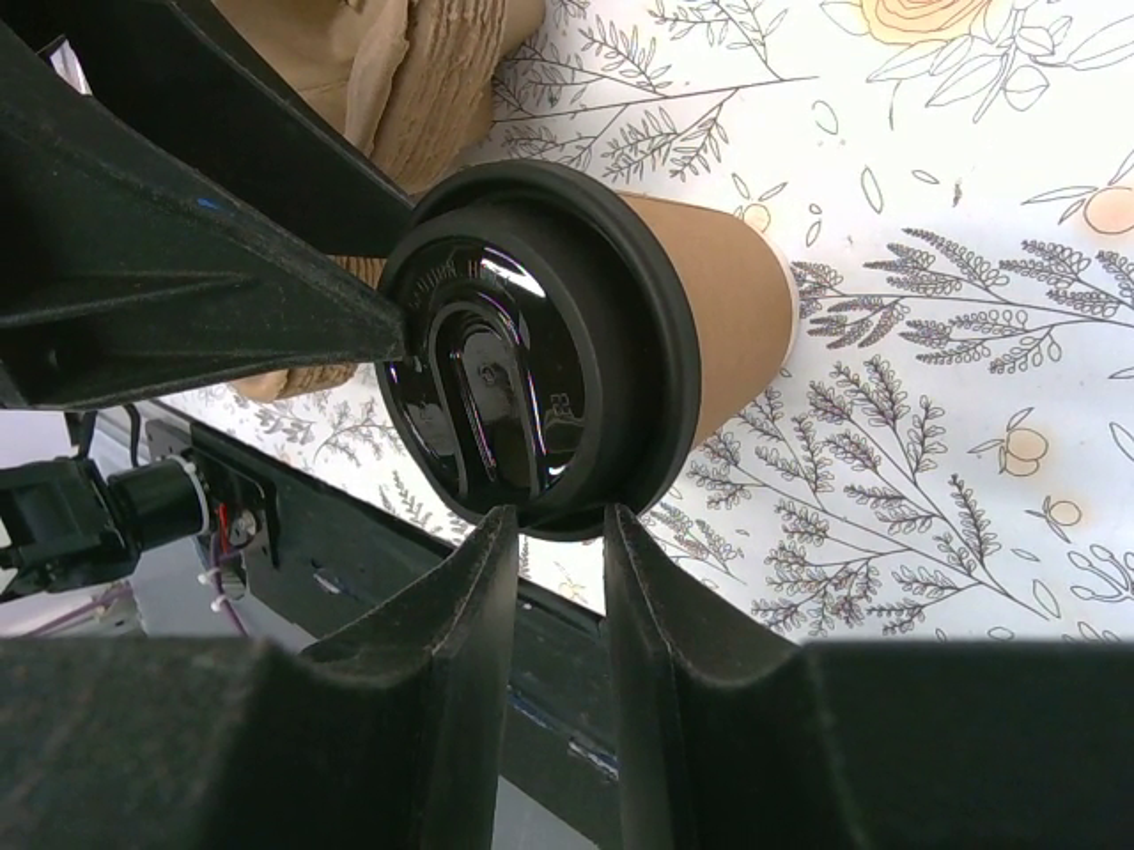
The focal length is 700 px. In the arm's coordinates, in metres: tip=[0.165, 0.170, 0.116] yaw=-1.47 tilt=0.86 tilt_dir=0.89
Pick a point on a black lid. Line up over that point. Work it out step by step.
Black lid: at (537, 397)
Going straight down, the gripper lands at: (569, 518)
Offset right in the image ≈ -0.005 m
Offset up in the image ≈ 0.027 m
Image right, in the arm's axes = (cos(yaw), sin(yaw)) = (cos(-1.47), sin(-1.47)) = (0.101, -0.995)
Image up, in the arm's axes = (-sin(yaw), cos(yaw)) = (0.995, 0.101)
Move = offset right · image right + offset up · image up = -0.005 · (0.101, -0.995) + 0.027 · (0.995, 0.101) = (0.026, 0.008) m
Target = tip + move = (0.165, 0.170) + (0.026, 0.008) = (0.191, 0.178) m
Distance to move = √(0.026² + 0.008²) = 0.027 m
Lined up to begin with (within 0.02 m)? 0.027 ≥ 0.02, so no
